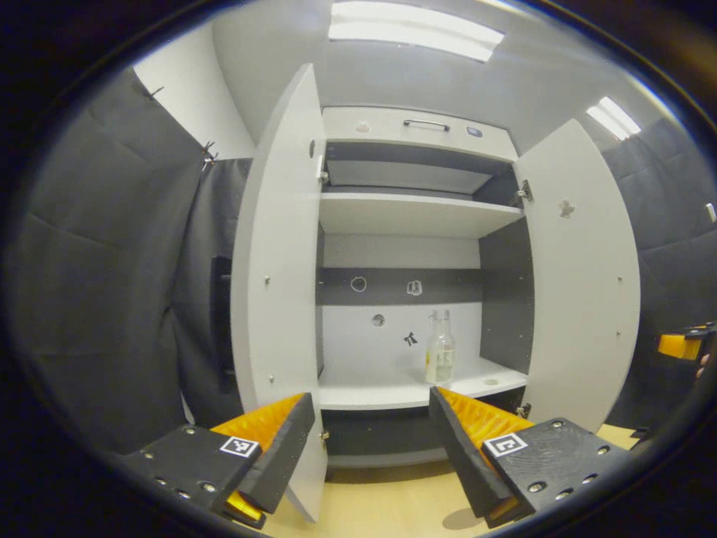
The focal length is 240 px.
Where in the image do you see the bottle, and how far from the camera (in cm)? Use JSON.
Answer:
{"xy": [441, 349], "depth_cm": 45.4}

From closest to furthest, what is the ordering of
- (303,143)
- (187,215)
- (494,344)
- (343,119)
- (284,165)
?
(284,165) → (303,143) → (343,119) → (494,344) → (187,215)

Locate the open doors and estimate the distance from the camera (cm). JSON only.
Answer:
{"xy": [278, 261], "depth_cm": 21.7}

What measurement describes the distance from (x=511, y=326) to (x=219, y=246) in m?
1.309

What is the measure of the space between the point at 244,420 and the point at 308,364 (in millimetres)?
244

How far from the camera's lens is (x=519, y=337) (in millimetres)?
479

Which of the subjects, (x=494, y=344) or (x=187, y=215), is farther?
(x=187, y=215)

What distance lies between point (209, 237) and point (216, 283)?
1100 millimetres

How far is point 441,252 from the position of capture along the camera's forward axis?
2.372ft

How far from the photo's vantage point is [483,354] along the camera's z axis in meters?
0.649

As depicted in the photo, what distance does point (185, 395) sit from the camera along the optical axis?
0.655 meters

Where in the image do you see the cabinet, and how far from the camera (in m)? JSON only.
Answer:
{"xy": [412, 214], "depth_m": 0.548}

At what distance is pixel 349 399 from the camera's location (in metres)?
0.405

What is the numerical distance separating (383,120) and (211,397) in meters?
1.243

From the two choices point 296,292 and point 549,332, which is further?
point 549,332

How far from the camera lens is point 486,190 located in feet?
2.119

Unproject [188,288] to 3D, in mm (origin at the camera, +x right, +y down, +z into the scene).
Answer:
(-757, 91, 866)

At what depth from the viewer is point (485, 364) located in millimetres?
575

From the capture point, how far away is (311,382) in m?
0.340

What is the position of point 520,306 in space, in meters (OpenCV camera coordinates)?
(0.406, 0.106, 0.492)
